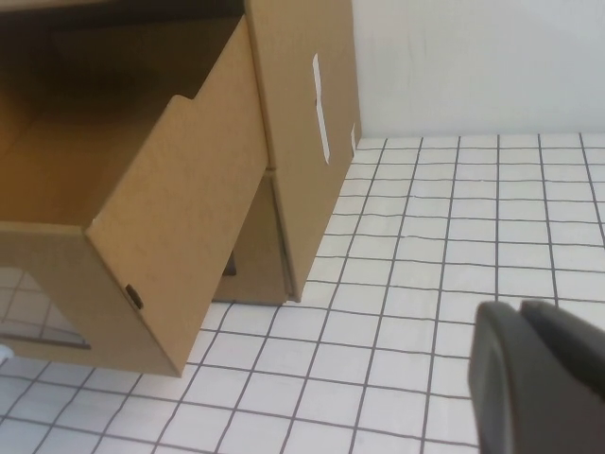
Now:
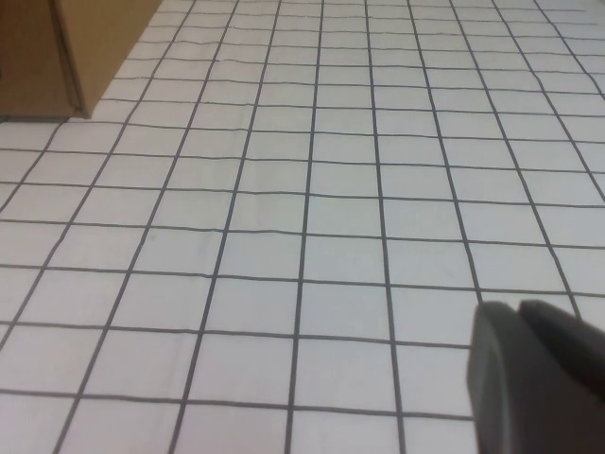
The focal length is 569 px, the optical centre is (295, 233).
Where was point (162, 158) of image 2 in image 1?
[362, 349]
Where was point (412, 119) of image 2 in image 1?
[597, 313]
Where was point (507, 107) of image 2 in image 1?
out of view
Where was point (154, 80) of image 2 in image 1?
[349, 260]
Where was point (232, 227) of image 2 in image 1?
[428, 435]
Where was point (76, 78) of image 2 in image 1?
[292, 274]
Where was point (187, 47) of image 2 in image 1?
[375, 221]
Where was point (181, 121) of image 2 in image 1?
[375, 307]
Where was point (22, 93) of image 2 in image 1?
[250, 285]
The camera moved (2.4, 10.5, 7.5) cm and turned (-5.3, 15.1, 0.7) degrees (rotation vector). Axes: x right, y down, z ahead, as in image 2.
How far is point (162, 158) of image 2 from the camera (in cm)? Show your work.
Match in image 1: (362, 349)
Lens distortion: small
Corrected for the turn = (362, 349) rotated by (5.3, -15.1, -0.7) degrees = (212, 295)
Disparity in y = 295 - 158 = 137 px
Pixels from centre = 295 - 233 = 62 px
Depth = (focal length × move down - pixels from centre × move ahead) / disparity = (569 × 10.5 - 62 × 7.5) / 137 = (5974.5 - 465) / 137 = 5509.5 / 137 = 40.2 cm
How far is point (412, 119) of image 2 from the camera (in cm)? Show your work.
Match in image 1: (597, 313)
Lens distortion: small
Corrected for the turn = (597, 313) rotated by (5.3, -15.1, -0.7) degrees = (424, 252)
Disparity in y = 252 - 119 = 133 px
Pixels from centre = 252 - 233 = 19 px
Depth = (focal length × move down - pixels from centre × move ahead) / disparity = (569 × 10.5 - 19 × 7.5) / 133 = (5974.5 - 142.5) / 133 = 5832 / 133 = 43.8 cm
